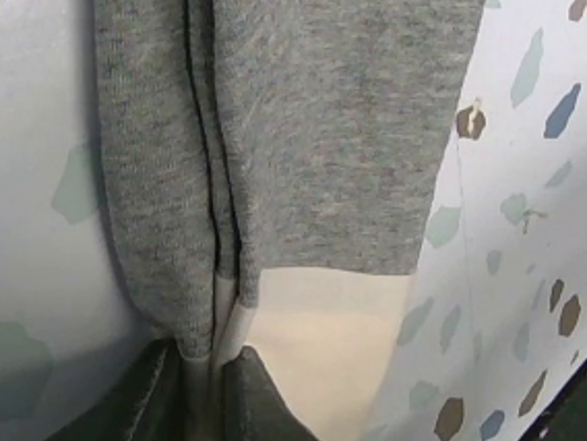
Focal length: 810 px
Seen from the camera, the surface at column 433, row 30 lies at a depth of 15 cm.
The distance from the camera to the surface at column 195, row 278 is 14 cm.
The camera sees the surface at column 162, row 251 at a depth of 13 cm.
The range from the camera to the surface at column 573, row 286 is 29 cm.
